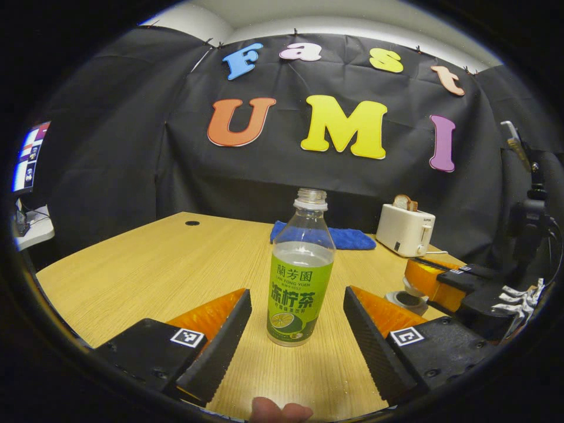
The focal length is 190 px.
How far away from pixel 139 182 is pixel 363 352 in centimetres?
90.9

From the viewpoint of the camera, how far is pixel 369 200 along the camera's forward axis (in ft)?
2.067

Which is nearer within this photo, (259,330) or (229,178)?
(259,330)

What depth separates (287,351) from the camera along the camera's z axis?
15.2 centimetres

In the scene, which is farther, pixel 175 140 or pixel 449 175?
pixel 175 140

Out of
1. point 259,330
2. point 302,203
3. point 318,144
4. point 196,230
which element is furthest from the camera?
point 318,144

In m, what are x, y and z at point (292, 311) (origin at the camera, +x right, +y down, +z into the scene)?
(0.008, 0.100, 0.143)

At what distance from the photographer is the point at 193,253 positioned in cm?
37.3

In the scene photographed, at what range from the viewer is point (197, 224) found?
586 mm

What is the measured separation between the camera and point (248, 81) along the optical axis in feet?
2.161

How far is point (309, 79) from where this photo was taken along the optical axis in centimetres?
60.5

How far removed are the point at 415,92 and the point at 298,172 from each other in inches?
28.51

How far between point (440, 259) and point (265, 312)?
544 millimetres

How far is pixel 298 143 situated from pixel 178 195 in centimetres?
56.2

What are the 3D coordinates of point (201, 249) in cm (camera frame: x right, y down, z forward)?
(-18.5, 9.8, 39.5)

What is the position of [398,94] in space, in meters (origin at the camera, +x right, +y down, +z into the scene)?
(0.492, -0.588, 0.546)

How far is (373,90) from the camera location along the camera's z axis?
0.565 metres

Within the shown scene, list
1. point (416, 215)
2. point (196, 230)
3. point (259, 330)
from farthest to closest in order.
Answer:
point (196, 230) > point (416, 215) > point (259, 330)

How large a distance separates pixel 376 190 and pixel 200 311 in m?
0.674

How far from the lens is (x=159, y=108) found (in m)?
0.619

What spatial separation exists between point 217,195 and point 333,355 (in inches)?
27.23

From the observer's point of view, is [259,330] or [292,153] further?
[292,153]

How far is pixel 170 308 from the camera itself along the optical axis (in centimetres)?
18.9
